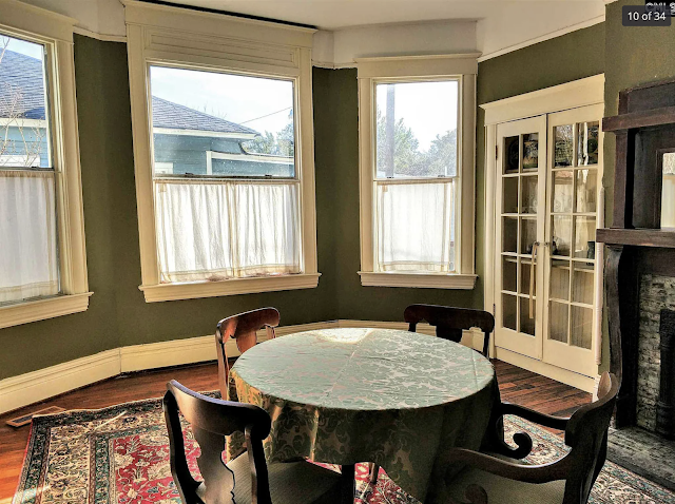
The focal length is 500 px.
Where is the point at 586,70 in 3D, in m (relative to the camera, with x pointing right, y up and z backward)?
(1.77, 1.29, -3.52)

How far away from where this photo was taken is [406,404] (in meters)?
1.63

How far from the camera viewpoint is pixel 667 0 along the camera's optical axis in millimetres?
2764

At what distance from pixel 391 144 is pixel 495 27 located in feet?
4.25

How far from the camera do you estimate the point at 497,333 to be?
441cm

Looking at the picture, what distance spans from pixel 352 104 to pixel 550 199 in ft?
6.45

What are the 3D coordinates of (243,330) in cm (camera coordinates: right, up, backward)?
(-48, -40, -253)

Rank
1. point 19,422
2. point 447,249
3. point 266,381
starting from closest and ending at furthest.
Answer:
point 266,381
point 19,422
point 447,249

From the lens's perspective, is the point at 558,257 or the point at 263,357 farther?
the point at 558,257

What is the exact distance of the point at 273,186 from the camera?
4488 mm

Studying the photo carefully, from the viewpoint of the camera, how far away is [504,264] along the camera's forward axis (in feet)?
14.1

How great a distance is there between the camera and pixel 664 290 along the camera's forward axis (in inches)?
110

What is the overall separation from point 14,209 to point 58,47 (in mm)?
1194

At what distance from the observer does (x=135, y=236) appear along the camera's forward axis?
4016 millimetres

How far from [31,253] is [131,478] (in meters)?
1.87

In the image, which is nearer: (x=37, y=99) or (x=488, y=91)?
(x=37, y=99)

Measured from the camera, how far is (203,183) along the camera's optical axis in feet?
13.8

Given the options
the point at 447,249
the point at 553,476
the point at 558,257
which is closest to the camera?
the point at 553,476

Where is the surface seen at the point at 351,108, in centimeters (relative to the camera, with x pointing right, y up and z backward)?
(13, 135, -466)

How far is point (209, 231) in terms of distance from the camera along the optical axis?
4242 millimetres

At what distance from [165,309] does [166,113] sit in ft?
5.34

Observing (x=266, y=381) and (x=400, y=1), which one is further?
(x=400, y=1)

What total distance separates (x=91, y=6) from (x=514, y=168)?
140 inches
